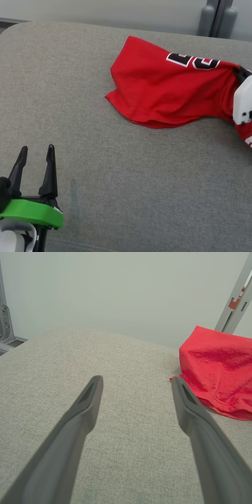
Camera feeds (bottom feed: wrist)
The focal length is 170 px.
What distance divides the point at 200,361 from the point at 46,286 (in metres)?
0.737

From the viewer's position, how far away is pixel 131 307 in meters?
0.703

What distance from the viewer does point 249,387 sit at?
0.274 metres

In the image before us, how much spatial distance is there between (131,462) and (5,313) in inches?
38.23

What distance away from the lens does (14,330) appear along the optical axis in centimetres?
88.5

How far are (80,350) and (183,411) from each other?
1.013 feet

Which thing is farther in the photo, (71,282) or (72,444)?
(71,282)

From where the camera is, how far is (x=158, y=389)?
0.286 meters

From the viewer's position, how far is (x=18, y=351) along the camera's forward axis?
13.31 inches

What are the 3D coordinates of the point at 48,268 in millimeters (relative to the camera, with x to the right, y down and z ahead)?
(-316, -449, 685)

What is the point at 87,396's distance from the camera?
92 mm

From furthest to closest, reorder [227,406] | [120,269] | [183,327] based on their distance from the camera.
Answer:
[183,327] → [120,269] → [227,406]

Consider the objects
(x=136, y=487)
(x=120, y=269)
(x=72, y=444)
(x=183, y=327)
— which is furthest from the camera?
(x=183, y=327)

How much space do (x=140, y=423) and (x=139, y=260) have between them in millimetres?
618

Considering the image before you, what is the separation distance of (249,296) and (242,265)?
11.2cm

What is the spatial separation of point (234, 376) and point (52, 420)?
0.953 ft

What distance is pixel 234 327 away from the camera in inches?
26.03

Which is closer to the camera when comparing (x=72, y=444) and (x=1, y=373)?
(x=72, y=444)

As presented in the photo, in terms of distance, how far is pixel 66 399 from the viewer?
244 mm

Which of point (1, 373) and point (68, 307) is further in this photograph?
point (68, 307)

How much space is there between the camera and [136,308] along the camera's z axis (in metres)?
0.701

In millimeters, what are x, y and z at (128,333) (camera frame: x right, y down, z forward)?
(10, -201, 765)

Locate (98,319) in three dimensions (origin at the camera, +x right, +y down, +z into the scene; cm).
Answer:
(-12.4, -26.1, 76.1)
